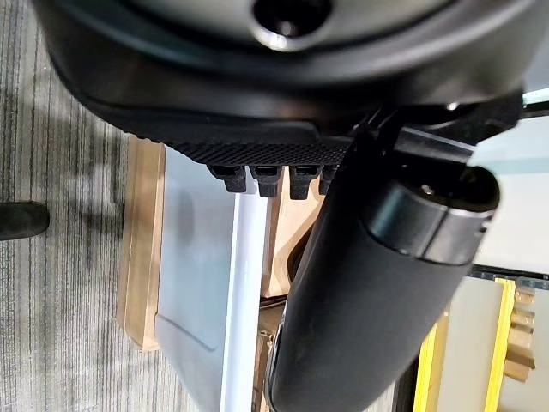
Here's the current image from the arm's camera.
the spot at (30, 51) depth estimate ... 47.8 cm
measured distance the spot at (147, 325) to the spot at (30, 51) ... 56.7 cm
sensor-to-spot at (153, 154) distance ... 55.0 cm
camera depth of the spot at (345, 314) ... 6.9 cm
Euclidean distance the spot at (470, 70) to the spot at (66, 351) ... 80.5 cm
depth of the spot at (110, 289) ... 62.3 cm
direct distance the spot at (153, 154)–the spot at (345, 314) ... 58.8 cm
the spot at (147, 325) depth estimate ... 51.3 cm
